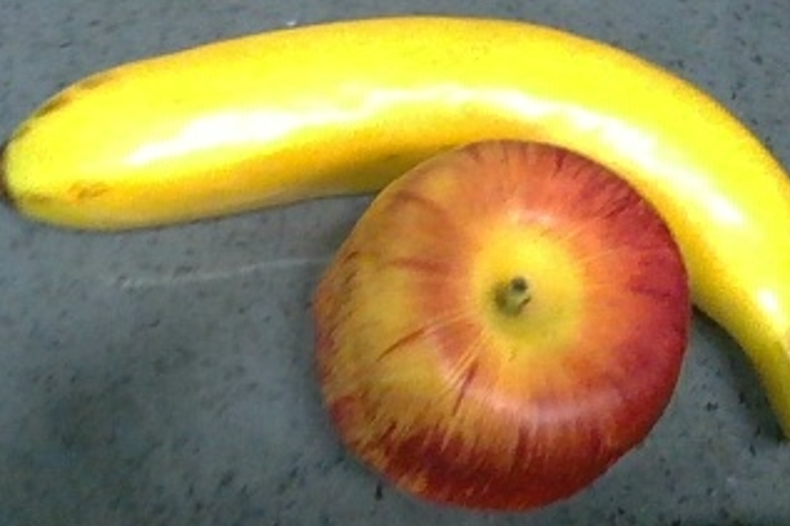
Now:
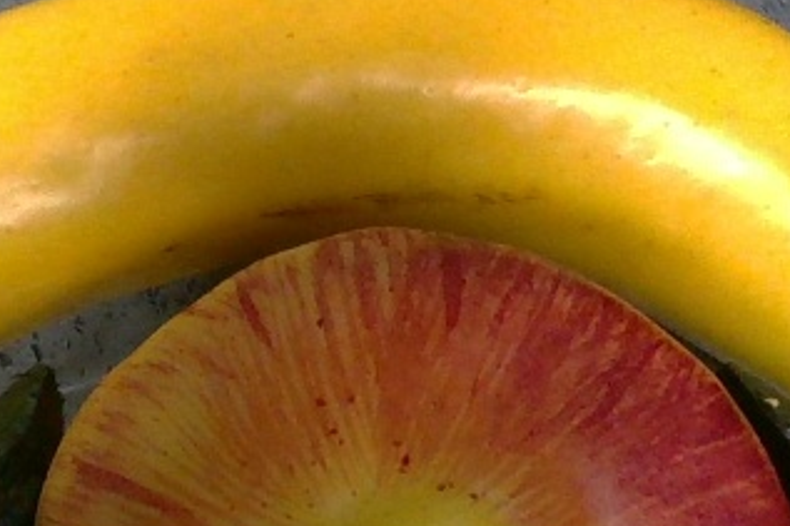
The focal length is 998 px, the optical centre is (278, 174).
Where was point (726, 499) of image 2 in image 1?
[659, 254]
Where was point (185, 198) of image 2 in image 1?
[408, 128]
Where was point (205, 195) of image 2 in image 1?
[418, 129]
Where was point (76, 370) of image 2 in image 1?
[304, 232]
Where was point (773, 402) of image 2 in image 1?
on the gripper
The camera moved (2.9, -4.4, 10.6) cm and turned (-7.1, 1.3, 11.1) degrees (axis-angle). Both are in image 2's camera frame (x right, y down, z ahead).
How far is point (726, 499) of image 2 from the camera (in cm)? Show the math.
In image 1: (659, 254)
Lens distortion: small
Corrected for the turn = (659, 254) rotated by (7.1, -1.3, -11.1) degrees = (630, 59)
Shift in y = 59 - 499 = -440 px
Pixels from centre = 59 - 174 = -115 px
Depth = (focal length * move down - pixels from centre * move ahead) / shift = (998 * (-4.4) - (-115) * 10.6) / (-440) = (-4391.2 - (-1219)) / (-440) = -3172.2 / (-440) = 7.2 cm
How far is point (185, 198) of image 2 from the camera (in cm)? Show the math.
In image 1: (408, 128)
Lens distortion: small
Corrected for the turn = (408, 128) rotated by (7.1, -1.3, -11.1) degrees = (363, -19)
Shift in y = -19 - 198 = -217 px
Pixels from centre = -19 - 174 = -193 px
Depth = (focal length * move down - pixels from centre * move ahead) / shift = (998 * (-4.4) - (-193) * 10.6) / (-217) = (-4391.2 - (-2045.8)) / (-217) = -2345.4 / (-217) = 10.8 cm
